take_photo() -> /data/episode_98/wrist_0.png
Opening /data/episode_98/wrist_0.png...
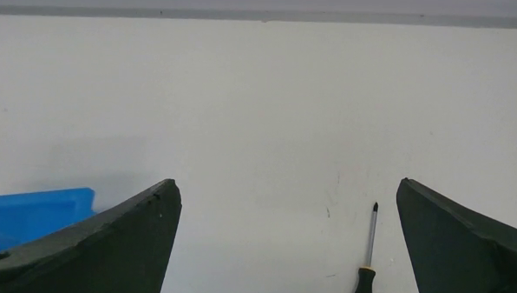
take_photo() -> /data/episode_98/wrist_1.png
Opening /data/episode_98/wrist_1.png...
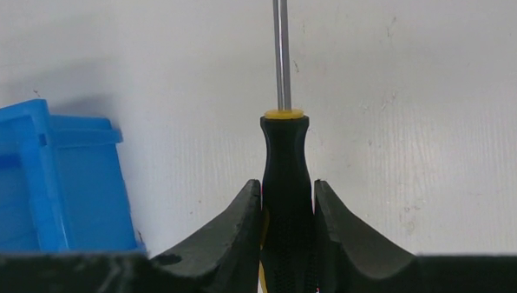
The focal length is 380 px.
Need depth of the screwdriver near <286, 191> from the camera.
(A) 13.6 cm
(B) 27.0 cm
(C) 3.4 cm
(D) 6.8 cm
A
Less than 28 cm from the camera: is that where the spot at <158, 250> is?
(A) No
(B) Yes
A
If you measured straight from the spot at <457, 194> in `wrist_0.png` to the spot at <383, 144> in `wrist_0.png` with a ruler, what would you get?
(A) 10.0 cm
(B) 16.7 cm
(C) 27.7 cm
A
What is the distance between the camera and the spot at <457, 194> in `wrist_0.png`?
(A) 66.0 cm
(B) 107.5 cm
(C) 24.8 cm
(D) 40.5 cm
D
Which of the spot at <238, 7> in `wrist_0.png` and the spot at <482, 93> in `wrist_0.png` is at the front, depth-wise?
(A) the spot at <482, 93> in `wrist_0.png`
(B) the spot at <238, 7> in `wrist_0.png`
A
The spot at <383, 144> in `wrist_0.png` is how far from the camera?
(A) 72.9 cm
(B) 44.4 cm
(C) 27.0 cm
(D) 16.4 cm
B
